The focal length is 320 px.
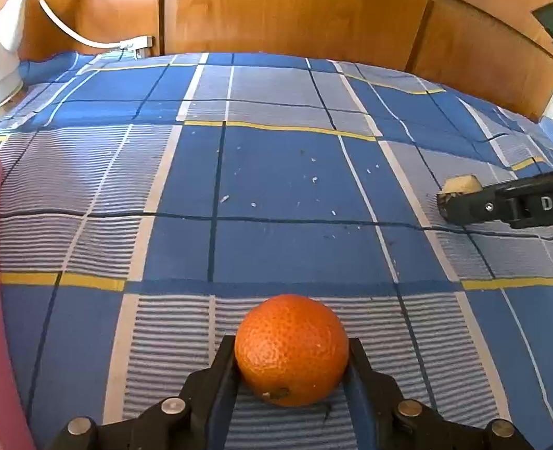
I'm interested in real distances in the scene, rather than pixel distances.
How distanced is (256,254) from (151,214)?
0.066 m

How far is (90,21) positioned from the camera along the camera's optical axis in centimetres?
34.2

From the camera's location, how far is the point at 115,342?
116mm

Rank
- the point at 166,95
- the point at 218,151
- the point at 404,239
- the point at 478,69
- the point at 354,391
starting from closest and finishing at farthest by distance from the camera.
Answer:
the point at 354,391, the point at 404,239, the point at 218,151, the point at 166,95, the point at 478,69

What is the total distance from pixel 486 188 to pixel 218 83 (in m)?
0.273

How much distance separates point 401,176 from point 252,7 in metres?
0.337

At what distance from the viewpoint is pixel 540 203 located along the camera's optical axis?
10.1cm

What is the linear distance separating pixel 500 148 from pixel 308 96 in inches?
9.28

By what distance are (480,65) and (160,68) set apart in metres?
0.529

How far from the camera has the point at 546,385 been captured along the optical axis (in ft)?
0.379

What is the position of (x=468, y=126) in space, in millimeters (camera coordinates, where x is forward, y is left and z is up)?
(339, -239, 132)

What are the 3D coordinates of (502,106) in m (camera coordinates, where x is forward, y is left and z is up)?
(0.508, -0.459, 0.262)

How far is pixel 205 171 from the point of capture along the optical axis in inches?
8.10

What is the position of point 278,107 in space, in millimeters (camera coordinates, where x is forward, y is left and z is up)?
(286, -1, 110)

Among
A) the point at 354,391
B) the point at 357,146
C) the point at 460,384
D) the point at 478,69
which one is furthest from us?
the point at 478,69

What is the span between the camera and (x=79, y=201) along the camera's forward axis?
171 millimetres

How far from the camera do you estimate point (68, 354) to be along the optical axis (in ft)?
0.350

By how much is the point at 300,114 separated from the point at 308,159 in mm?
74

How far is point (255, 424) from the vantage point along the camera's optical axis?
0.101 m

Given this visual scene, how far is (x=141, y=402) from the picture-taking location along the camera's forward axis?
10.0 centimetres

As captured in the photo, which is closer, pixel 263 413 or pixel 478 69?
pixel 263 413

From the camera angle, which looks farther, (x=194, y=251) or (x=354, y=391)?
(x=194, y=251)

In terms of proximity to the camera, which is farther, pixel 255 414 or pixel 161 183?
pixel 161 183
